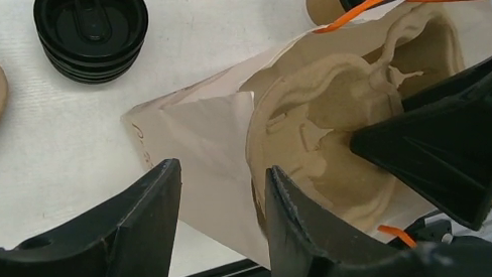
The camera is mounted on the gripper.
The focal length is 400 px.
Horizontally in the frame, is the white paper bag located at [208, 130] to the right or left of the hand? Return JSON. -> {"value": "left"}
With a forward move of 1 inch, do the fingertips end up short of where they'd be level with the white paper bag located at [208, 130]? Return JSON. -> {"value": true}
